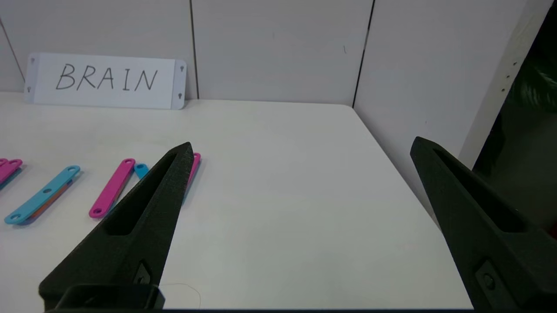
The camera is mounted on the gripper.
Tell me which of the spot at (187, 30) and the spot at (111, 269) sits nearer to the lens.
The spot at (111, 269)
Tell me which of the spot at (200, 134) and the spot at (252, 48) sits nearer to the lens.
The spot at (200, 134)
Tell me which of the spot at (225, 24) and the spot at (150, 203) sits nearer to the lens.
The spot at (150, 203)
Please tell me the depth of the spot at (270, 131) as seen from the camera. Round it.
57 centimetres
